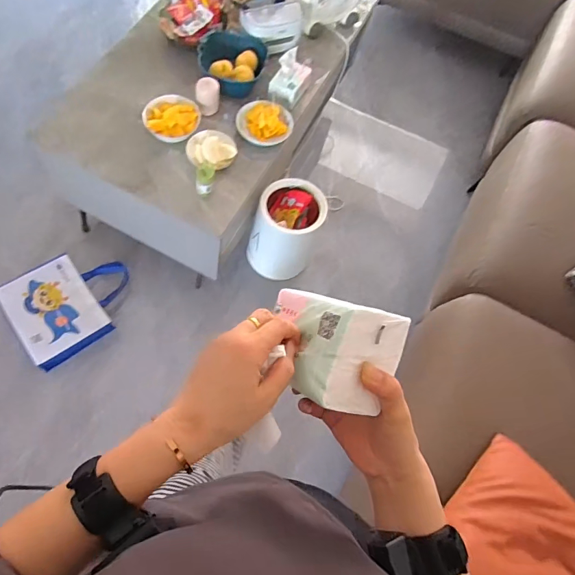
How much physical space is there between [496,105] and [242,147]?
1.248 metres

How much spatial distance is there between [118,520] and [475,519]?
77.5cm

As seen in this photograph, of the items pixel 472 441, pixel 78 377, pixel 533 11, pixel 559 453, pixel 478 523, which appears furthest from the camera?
pixel 533 11

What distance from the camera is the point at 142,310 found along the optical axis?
1484 mm

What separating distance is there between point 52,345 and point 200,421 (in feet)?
4.228

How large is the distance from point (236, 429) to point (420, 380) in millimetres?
1040

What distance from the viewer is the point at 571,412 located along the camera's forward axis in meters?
1.061

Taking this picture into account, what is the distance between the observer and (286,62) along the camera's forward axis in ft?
4.379

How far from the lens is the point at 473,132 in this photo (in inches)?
78.78

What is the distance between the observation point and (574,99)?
1.573m

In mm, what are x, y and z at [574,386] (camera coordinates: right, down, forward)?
(662, 247, 1069)

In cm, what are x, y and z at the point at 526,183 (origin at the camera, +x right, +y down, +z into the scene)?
(65.5, -28.3, 131.9)

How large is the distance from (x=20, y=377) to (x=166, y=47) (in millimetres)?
1258

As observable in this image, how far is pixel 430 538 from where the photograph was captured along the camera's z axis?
36.0 cm

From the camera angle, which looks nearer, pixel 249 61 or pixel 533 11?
pixel 249 61

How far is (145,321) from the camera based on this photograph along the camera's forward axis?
1473 mm

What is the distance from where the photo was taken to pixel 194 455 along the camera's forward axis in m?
0.297

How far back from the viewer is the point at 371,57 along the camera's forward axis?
2.123 meters

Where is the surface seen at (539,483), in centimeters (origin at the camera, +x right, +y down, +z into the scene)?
(49.9, 40.8, 88.4)

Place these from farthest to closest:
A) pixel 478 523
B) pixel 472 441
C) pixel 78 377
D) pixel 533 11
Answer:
pixel 533 11 > pixel 78 377 > pixel 472 441 > pixel 478 523

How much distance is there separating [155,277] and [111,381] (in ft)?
1.433

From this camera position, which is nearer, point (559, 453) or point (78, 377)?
point (559, 453)
